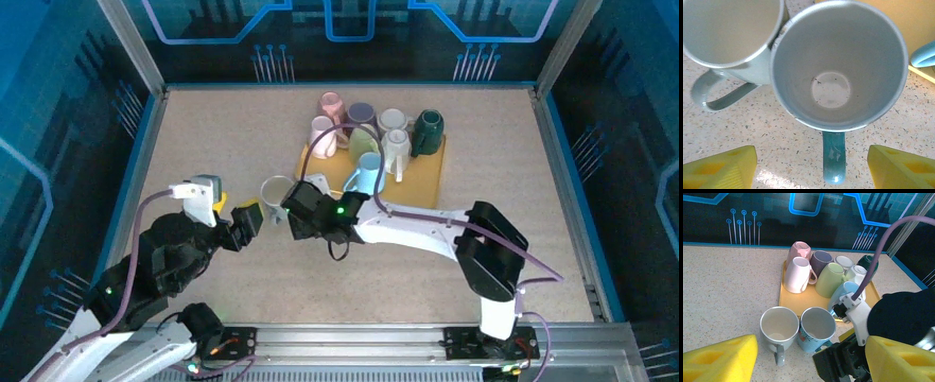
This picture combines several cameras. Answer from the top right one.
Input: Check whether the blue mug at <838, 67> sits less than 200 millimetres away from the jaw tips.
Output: yes
